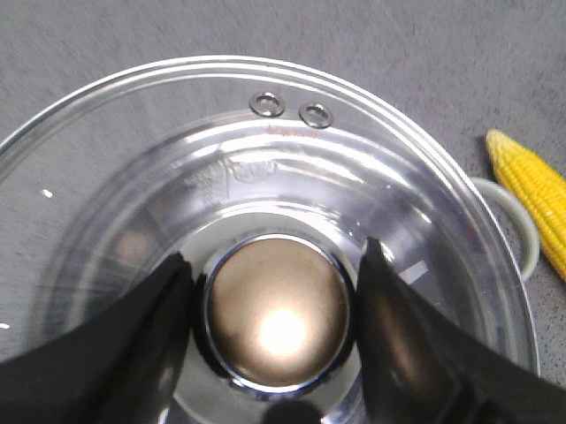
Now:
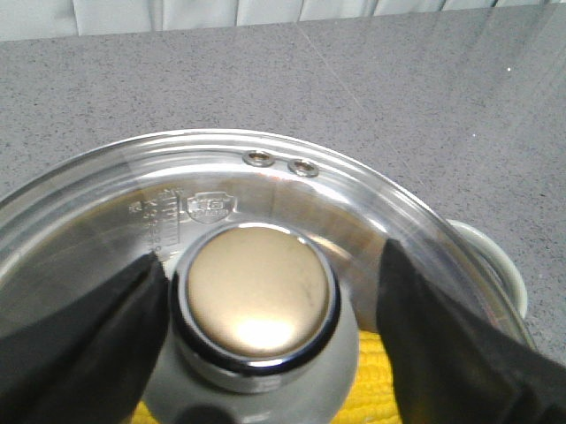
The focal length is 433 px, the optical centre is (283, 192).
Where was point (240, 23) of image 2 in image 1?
out of view
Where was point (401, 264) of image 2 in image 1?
on the gripper
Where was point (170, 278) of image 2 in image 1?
on the gripper
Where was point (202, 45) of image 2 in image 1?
out of view
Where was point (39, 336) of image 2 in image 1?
on the gripper
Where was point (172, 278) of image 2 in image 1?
on the gripper
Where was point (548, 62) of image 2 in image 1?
out of view
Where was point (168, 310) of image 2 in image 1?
on the gripper
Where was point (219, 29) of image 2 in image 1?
out of view
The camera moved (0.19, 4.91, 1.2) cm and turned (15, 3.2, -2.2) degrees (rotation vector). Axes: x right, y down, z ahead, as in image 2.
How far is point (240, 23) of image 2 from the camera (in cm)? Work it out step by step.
Same point in image 1: out of view, so can't triangulate
Depth by eye ≈ 57.5 cm
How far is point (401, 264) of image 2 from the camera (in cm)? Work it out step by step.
Same point in image 1: it moves with the camera, so can't triangulate
Depth by eye ≈ 10.5 cm
